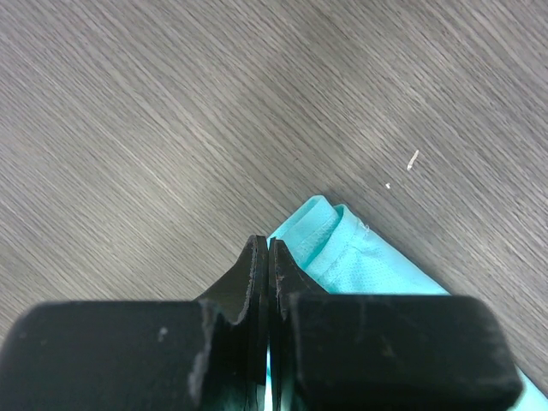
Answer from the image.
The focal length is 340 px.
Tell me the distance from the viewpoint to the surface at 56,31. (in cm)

17.4 cm.

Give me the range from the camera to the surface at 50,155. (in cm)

18.8 cm.

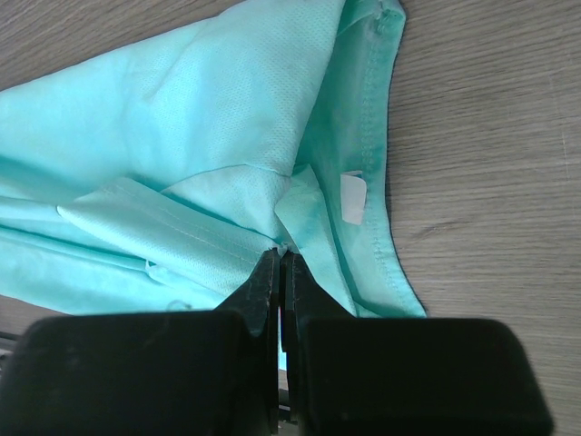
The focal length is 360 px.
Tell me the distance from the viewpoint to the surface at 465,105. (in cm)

16.4 cm.

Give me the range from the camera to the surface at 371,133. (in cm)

17.7 cm.

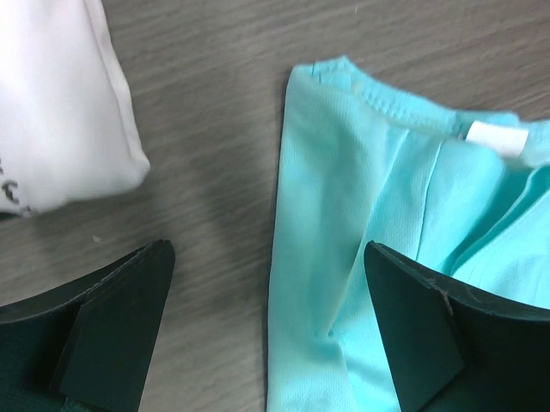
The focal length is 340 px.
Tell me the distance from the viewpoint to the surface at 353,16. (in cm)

16.1 cm.

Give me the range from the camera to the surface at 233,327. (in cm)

16.1 cm.

